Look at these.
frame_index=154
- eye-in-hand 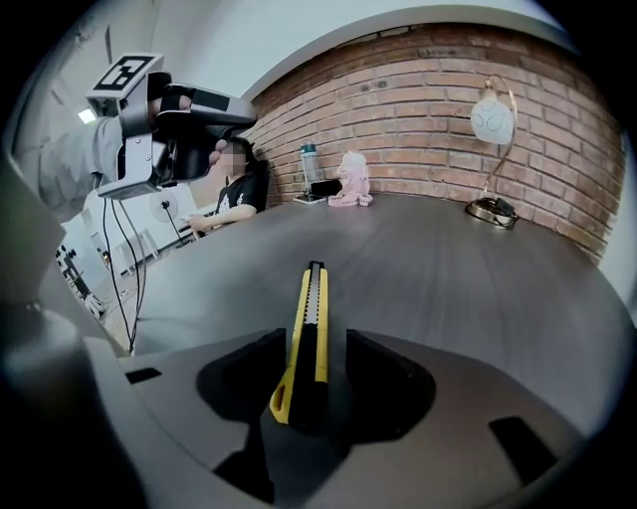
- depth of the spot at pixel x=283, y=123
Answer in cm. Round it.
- 67 cm
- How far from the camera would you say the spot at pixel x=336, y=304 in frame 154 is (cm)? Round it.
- 14 cm
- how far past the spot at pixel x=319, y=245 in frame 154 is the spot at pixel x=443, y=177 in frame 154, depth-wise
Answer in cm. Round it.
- 15 cm
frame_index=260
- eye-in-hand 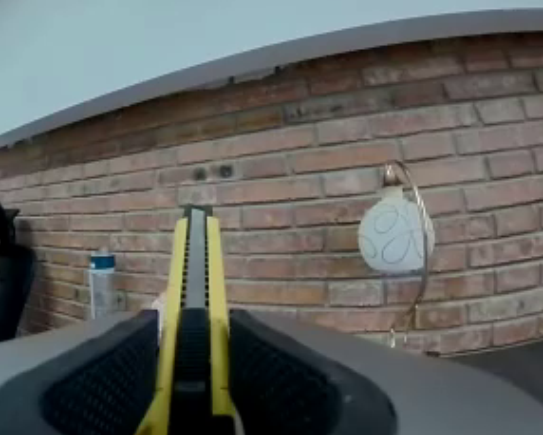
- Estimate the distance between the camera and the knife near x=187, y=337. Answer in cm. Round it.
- 11 cm
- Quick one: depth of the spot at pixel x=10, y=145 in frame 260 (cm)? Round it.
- 88 cm
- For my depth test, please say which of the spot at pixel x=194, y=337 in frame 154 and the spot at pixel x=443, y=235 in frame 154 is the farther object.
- the spot at pixel x=443, y=235 in frame 154
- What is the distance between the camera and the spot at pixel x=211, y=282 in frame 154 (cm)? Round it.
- 20 cm
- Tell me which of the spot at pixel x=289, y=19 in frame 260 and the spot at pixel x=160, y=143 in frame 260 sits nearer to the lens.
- the spot at pixel x=289, y=19 in frame 260
